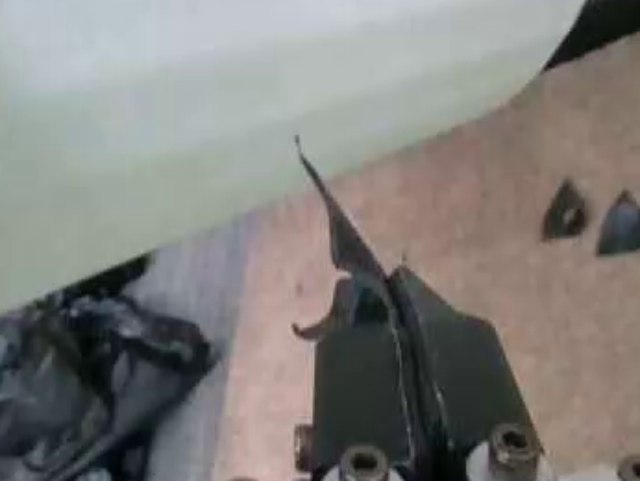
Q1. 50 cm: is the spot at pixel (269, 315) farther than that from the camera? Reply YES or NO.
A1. YES.

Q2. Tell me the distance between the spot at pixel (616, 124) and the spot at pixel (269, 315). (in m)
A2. 0.471 m.

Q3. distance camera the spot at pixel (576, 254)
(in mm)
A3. 562 mm.

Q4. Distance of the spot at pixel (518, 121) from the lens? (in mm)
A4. 655 mm.

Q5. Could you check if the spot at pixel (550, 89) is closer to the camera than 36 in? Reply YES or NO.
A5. YES.

